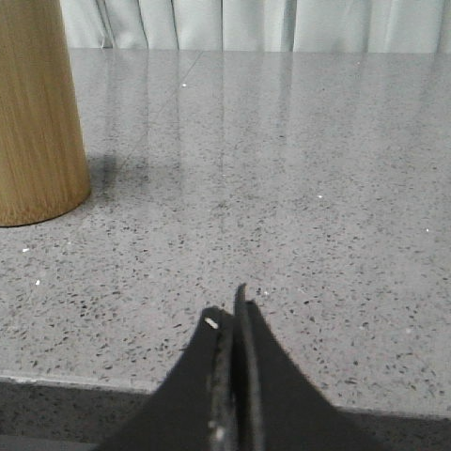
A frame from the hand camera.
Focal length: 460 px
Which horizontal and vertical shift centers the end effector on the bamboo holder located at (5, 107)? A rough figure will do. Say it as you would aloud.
left by twelve centimetres and up by four centimetres
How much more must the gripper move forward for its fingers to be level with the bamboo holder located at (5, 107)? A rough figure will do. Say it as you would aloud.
fifteen centimetres
